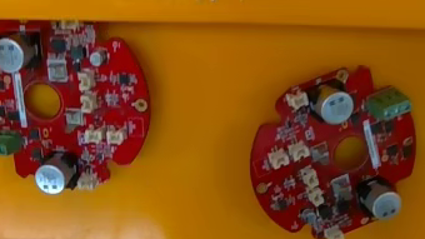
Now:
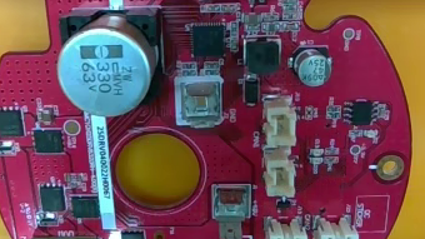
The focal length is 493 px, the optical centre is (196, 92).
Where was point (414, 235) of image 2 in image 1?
[204, 144]
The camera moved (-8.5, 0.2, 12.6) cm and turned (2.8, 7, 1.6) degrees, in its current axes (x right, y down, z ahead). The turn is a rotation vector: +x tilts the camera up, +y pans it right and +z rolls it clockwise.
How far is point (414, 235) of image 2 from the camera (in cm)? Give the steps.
Match in image 1: (204, 144)
Lens distortion: small
Without the rotation = (204, 144) rotated by (-2.8, -7, -1.6) degrees = (145, 169)
Shift in x = 145 - 414 = -269 px
Pixels from centre = 145 - 196 = -51 px
Depth = (focal length * move right - pixels from centre * move ahead) / shift = (493 * (-8.5) - (-51) * 12.6) / (-269) = (-4190.5 - (-642.6)) / (-269) = -3547.9 / (-269) = 13.2 cm
